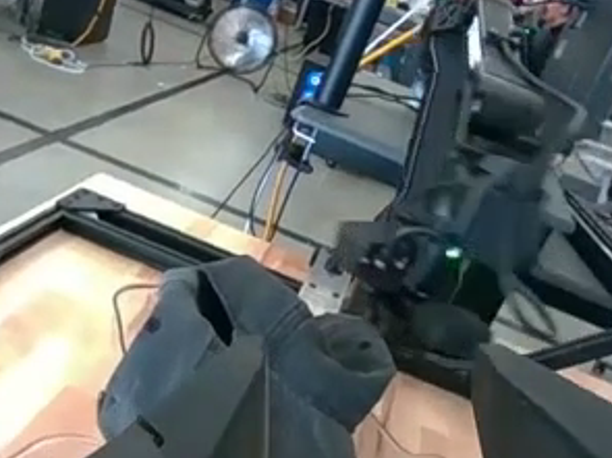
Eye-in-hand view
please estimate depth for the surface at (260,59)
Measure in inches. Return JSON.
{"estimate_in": 197.9}
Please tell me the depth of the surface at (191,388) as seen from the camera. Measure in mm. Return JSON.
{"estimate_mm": 84}
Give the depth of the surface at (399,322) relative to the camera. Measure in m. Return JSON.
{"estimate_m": 0.592}
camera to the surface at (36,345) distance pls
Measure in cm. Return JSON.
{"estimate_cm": 58.1}
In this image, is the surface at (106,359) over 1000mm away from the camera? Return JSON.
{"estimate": false}
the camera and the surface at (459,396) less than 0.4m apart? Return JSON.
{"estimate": false}
